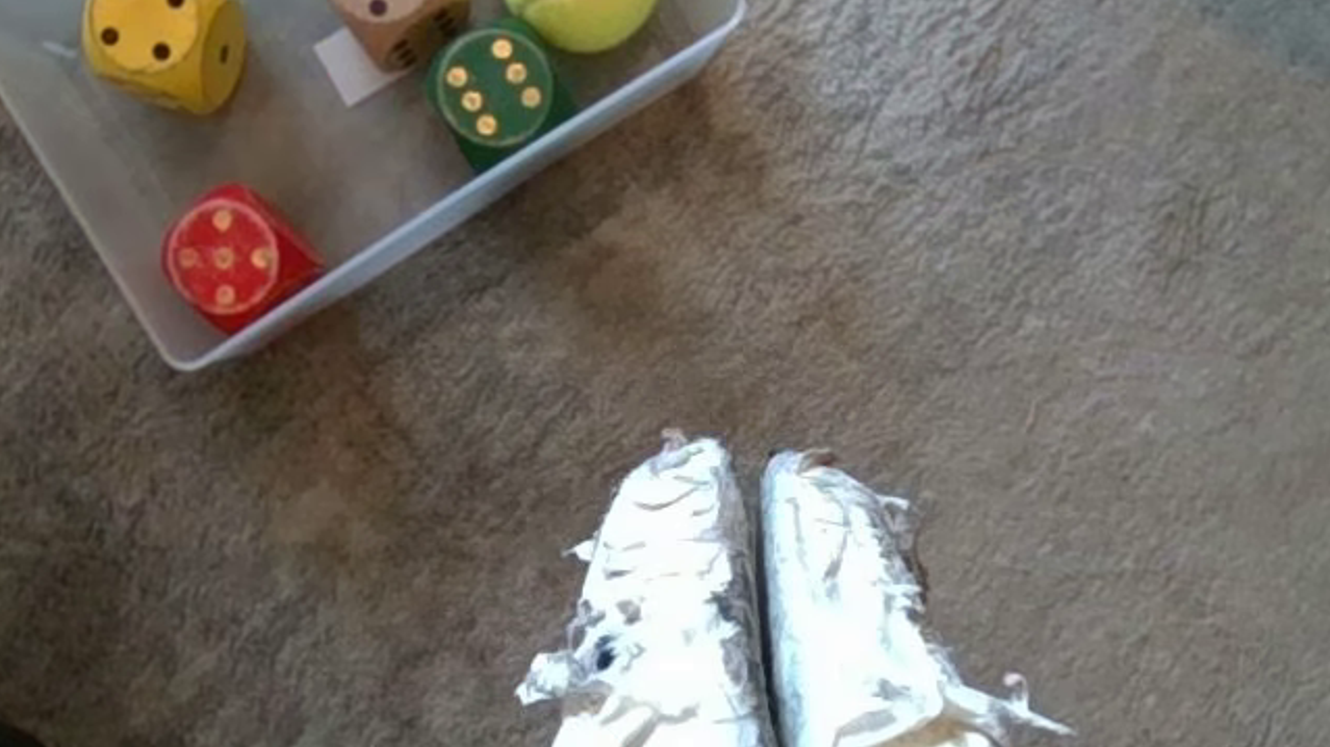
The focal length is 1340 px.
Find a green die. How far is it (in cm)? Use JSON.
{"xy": [502, 98], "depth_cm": 54.2}
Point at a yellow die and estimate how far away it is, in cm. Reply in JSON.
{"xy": [159, 19], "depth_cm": 53.8}
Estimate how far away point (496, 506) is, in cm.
60.9
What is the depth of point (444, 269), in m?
0.600
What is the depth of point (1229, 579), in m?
0.617
